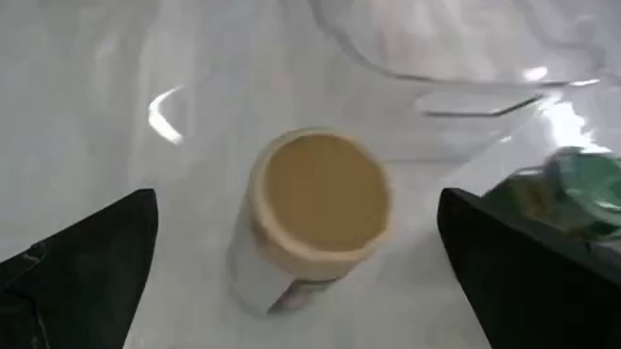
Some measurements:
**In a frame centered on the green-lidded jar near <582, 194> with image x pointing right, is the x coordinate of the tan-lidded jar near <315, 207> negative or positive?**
Negative

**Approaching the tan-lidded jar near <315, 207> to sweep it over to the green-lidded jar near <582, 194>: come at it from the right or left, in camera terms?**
Left

